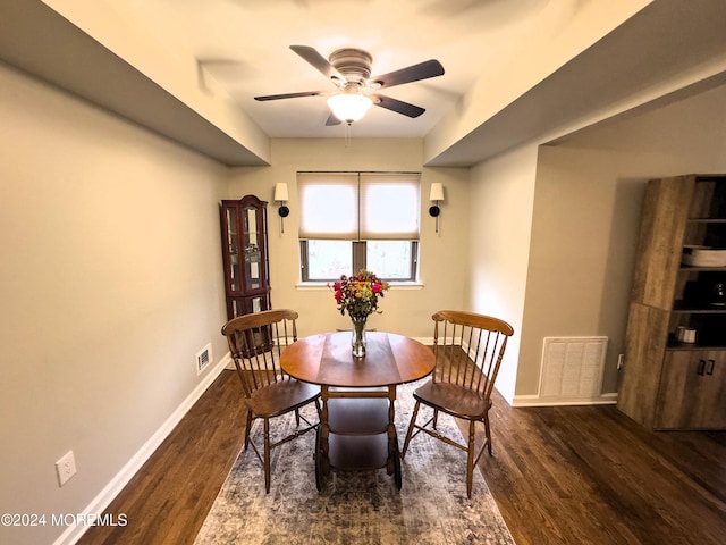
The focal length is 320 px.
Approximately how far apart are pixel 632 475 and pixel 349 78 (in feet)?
9.91

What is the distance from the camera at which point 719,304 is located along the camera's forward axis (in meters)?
2.47

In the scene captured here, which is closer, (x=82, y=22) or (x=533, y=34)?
(x=82, y=22)

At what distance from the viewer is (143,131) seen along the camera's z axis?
2207mm

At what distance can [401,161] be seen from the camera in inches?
155

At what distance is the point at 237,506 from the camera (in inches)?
72.1

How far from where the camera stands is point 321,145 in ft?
12.7

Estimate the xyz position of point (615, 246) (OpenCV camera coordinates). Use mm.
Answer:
(2086, -211, 2680)

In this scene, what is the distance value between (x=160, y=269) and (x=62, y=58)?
1443 millimetres

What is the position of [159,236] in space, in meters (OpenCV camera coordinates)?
(-1.52, -0.27, 2.42)

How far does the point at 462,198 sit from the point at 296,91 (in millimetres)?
2394

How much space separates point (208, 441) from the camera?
2.39 m

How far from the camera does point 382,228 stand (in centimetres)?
408

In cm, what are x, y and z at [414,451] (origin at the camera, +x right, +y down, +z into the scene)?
(37, 126, 229)

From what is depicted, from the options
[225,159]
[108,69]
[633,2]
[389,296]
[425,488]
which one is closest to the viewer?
[633,2]

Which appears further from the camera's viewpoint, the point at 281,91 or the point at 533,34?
the point at 281,91

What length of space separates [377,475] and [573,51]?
2428mm

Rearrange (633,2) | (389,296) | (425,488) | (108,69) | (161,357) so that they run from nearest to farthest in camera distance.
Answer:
(633,2), (108,69), (425,488), (161,357), (389,296)

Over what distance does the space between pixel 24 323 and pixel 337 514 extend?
5.83 feet

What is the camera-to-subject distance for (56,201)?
156 cm

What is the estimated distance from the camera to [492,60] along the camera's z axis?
6.35 ft

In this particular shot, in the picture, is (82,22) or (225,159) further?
(225,159)

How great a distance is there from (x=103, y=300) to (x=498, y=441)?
2.77 m
